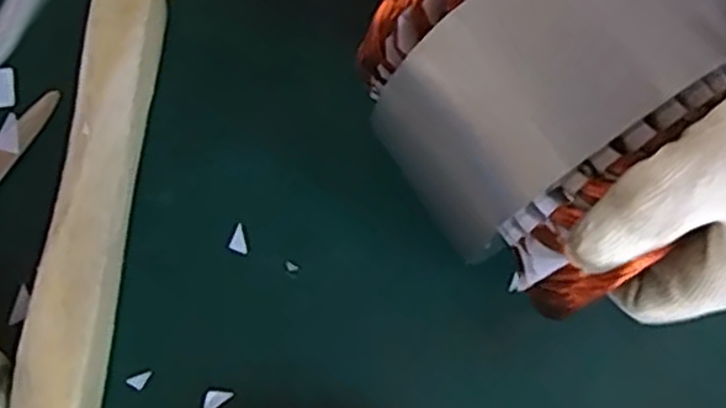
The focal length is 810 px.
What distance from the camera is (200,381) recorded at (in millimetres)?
382

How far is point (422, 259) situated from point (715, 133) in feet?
0.60

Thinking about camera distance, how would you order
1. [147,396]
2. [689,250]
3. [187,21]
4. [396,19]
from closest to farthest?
[689,250], [396,19], [147,396], [187,21]

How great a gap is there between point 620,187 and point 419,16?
0.336ft

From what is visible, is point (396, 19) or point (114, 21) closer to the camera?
point (396, 19)

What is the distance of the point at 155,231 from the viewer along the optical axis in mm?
393

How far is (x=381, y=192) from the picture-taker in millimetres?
411

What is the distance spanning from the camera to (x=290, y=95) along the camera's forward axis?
1.378 ft

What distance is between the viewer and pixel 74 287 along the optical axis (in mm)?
351

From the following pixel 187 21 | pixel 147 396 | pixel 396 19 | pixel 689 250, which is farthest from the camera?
pixel 187 21

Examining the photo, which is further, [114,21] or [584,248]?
[114,21]

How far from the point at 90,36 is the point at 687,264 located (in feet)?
0.93

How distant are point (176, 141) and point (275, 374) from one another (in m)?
0.12

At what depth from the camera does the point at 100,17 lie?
388mm

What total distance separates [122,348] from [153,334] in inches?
0.59

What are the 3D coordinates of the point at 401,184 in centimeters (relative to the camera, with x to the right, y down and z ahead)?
(1.9, -1.0, 41.3)

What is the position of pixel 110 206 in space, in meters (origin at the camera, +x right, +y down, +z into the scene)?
(-0.115, 0.001, 0.367)

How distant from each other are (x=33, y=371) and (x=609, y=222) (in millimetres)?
238

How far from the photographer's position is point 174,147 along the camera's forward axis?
405 mm

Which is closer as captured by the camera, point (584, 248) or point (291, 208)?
point (584, 248)

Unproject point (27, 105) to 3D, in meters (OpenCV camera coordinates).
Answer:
(-0.171, -0.051, 0.410)

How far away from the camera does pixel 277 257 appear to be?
1.311 ft

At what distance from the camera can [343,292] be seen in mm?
398
